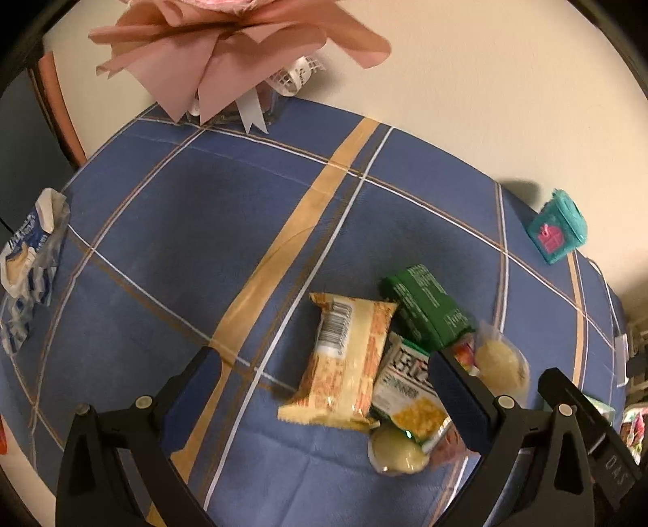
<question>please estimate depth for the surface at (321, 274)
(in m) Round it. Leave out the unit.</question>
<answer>0.21</answer>
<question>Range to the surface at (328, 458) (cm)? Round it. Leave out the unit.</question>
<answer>15</answer>
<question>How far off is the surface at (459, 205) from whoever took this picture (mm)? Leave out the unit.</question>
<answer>271</answer>
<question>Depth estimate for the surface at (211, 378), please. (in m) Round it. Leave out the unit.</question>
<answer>0.09</answer>
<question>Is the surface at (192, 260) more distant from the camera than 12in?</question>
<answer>no</answer>
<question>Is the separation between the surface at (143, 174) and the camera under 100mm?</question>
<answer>no</answer>
